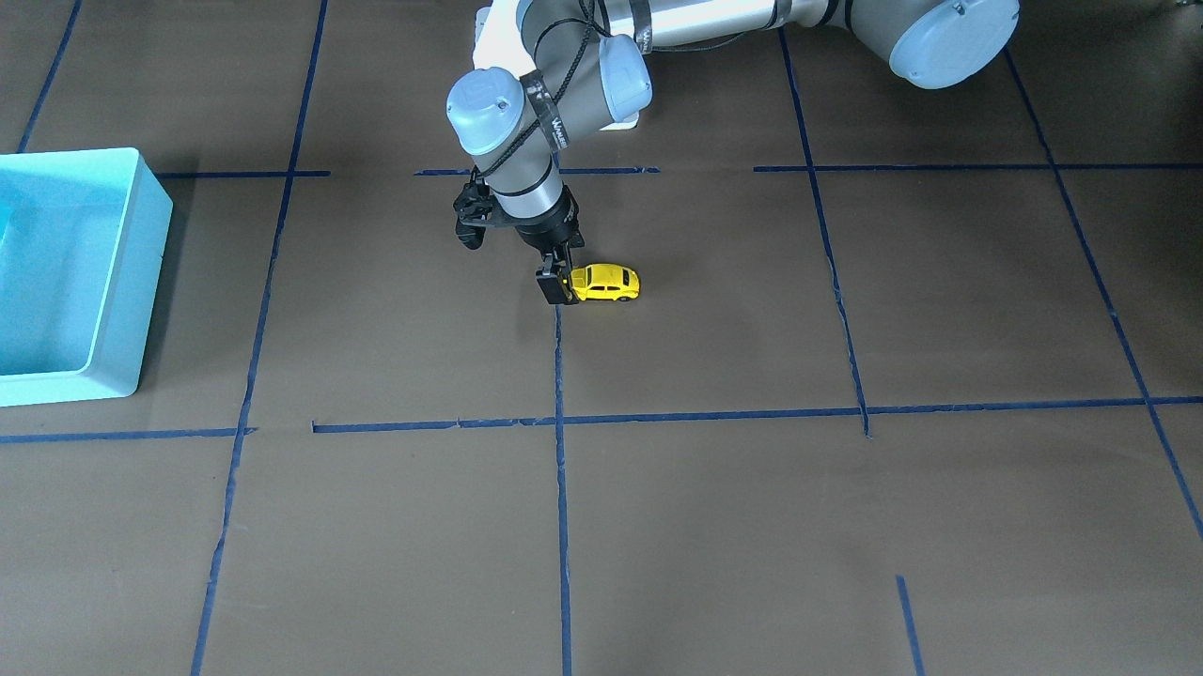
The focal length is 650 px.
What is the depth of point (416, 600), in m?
0.742
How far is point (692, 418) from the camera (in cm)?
84.6
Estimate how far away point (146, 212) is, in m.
0.863
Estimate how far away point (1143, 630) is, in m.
0.759
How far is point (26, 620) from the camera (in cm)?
71.5
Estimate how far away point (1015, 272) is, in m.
0.962
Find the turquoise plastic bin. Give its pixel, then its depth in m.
(85, 234), 0.910 m
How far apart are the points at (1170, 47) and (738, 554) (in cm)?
124.4
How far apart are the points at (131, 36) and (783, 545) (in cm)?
127.9
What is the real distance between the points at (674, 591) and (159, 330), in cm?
74.4
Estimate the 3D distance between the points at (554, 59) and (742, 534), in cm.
57.5
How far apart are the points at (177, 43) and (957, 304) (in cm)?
129.3
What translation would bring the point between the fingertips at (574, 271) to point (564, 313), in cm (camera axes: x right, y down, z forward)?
-1.4, 5.7, 0.2
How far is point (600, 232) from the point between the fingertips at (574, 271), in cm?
9.6
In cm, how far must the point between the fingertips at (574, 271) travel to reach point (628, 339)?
11.9
